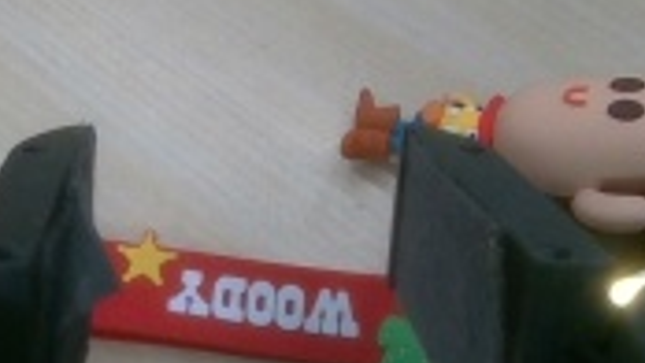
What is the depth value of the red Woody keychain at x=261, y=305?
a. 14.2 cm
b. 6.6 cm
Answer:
a
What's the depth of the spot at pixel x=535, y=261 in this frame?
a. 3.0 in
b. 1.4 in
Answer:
a
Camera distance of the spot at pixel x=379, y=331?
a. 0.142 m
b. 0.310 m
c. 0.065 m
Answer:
a
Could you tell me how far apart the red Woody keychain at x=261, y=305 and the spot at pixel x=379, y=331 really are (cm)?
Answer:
2.0 cm.
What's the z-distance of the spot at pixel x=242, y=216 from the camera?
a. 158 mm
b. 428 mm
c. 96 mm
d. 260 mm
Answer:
a
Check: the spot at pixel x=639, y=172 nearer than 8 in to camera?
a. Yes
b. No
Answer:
a
